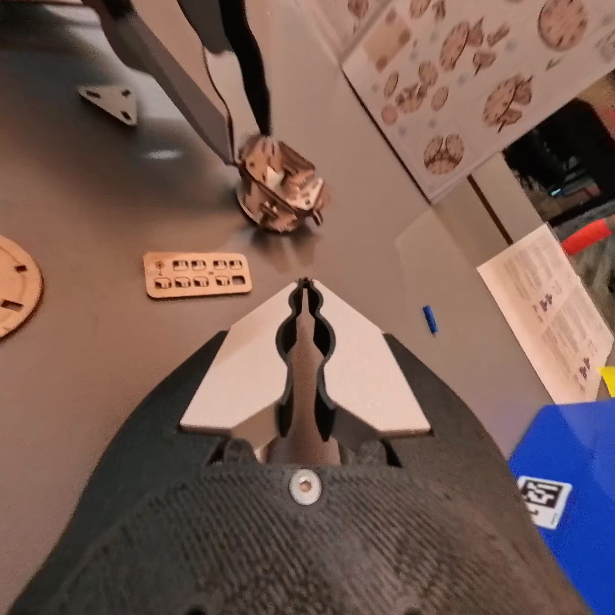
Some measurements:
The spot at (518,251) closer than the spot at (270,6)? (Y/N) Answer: N
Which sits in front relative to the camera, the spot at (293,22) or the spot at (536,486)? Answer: The spot at (536,486)
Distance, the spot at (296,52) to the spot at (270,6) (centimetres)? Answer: 5.6 centimetres
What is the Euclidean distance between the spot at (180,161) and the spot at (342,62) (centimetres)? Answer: 24.7 centimetres
